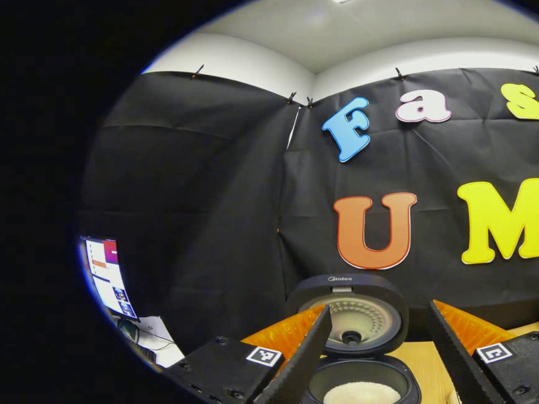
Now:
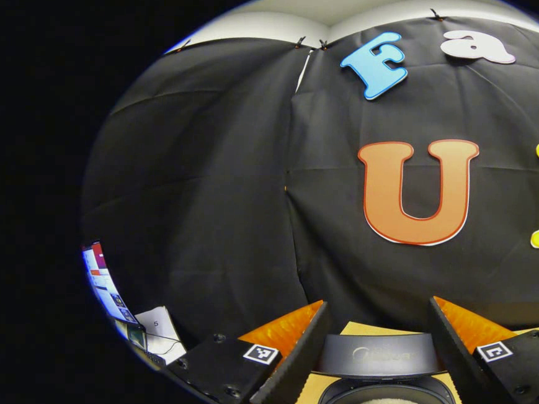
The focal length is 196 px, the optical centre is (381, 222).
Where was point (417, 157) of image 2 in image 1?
[374, 207]
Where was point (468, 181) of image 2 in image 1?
[410, 221]
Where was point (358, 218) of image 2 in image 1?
[333, 253]
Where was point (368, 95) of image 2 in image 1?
[341, 159]
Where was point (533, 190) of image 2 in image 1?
[457, 222]
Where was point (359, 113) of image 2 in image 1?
[334, 172]
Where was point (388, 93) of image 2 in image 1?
[355, 157]
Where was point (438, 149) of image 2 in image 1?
[388, 201]
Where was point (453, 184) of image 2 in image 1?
[398, 224]
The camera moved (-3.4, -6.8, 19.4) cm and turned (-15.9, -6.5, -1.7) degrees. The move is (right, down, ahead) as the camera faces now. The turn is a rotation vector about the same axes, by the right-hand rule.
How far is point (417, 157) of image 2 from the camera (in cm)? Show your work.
Same point in image 1: (374, 207)
Lens distortion: too large to triangulate
Depth ≈ 46.9 cm
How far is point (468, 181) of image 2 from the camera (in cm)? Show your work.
Same point in image 1: (410, 221)
Lens distortion: too large to triangulate
Depth ≈ 41.8 cm
